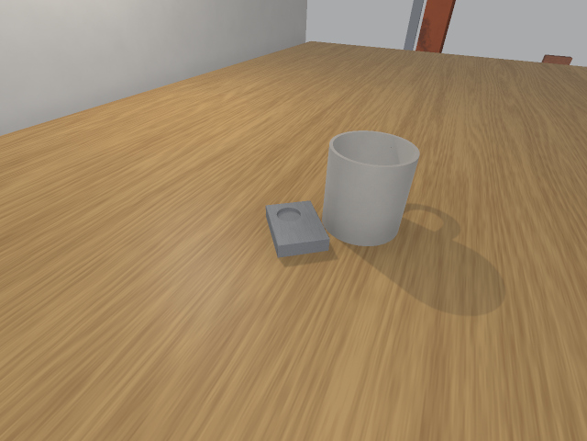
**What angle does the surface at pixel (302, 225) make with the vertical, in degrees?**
90°

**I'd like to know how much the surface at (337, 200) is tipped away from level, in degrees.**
90°

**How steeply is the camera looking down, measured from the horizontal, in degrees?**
36°

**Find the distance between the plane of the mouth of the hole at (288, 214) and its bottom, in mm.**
4 millimeters

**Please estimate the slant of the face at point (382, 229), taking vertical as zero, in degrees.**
0°

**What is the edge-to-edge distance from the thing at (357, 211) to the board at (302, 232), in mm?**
7 millimeters

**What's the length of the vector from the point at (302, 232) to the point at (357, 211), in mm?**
51 millimeters

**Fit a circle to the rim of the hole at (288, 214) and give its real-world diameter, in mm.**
23 millimeters

